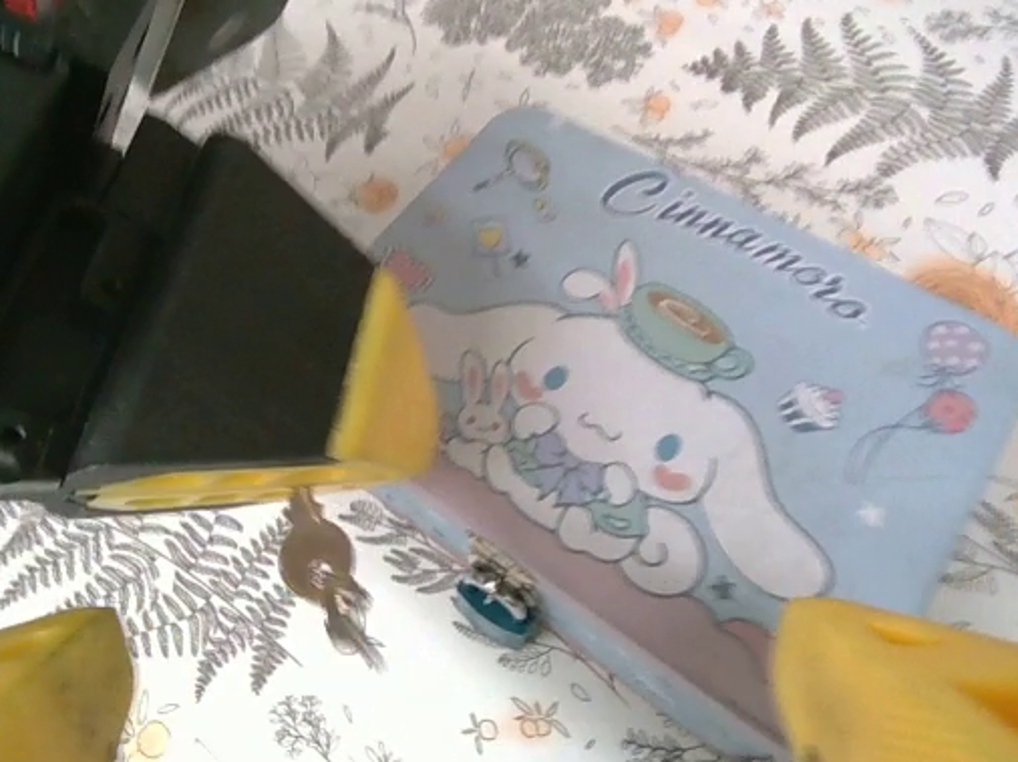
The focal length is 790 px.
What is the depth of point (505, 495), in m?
0.200
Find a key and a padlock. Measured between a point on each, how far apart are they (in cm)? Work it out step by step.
Key: at (318, 574), depth ≈ 26.8 cm
Padlock: at (493, 600), depth ≈ 22.9 cm
Difference across the image ≈ 5.7 cm
Depth difference = 26.8 − 22.9 = 3.9 cm
Straight-line distance = √(difference across the image² + depth difference²) = √(5.7² + 3.9²) = 6.9 cm
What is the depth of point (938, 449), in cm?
19.5
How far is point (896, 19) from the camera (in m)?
0.380
